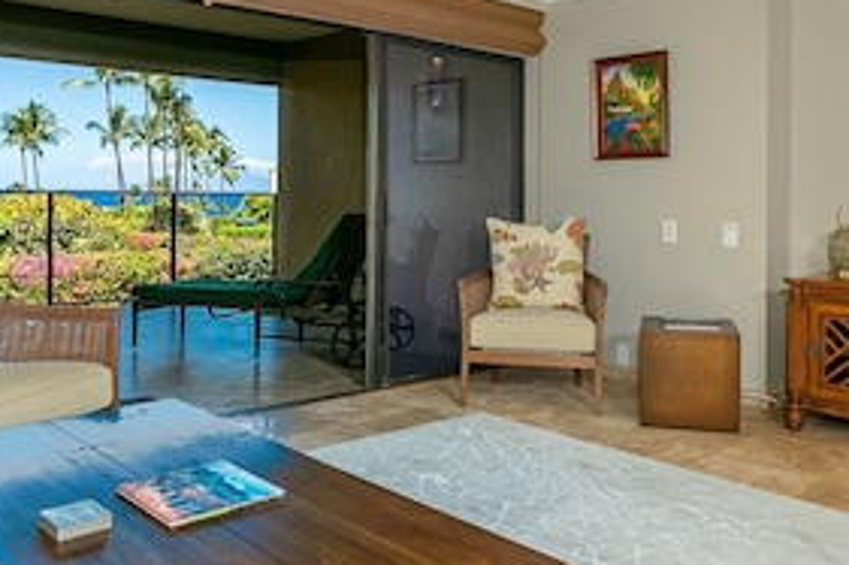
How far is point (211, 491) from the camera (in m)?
1.775
